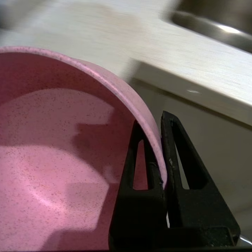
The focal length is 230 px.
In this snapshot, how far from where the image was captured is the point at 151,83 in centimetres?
34.2

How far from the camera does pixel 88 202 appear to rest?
0.583 ft

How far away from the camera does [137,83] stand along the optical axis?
1.139 feet

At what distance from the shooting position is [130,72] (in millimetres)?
350

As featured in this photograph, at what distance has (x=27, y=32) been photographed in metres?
0.362
